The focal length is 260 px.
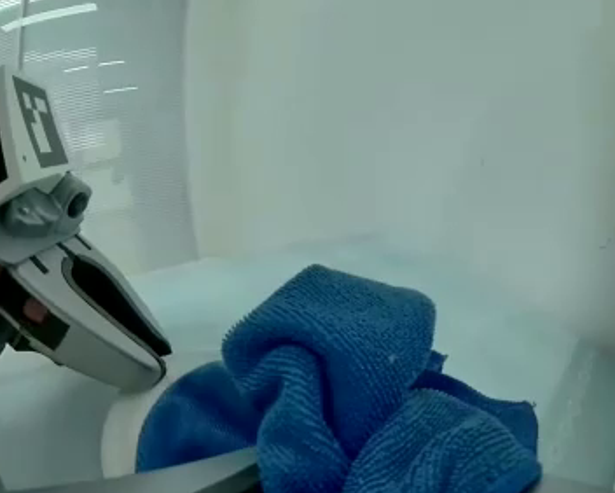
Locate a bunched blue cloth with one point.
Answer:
(355, 408)

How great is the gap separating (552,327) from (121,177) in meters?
2.212

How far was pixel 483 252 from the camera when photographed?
34.0 centimetres

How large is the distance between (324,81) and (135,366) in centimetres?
73.9

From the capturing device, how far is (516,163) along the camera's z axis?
28.4cm

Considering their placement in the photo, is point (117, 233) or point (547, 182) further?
point (117, 233)

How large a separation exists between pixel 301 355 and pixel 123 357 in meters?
0.118

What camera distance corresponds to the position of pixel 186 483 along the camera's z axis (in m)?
0.051

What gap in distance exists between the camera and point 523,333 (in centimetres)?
23.0

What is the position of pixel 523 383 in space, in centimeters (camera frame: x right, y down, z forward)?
(19.0, 11.5, 16.4)

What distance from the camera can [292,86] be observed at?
81.0 cm

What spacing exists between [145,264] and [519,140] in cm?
227.9

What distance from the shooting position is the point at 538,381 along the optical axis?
0.532 ft

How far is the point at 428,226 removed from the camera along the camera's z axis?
0.430 meters

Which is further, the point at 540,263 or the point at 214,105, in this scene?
the point at 214,105

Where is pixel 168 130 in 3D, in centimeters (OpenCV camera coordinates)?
(-93.1, -79.7, 170.7)

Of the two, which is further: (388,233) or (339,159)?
(339,159)

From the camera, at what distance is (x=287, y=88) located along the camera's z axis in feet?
2.756
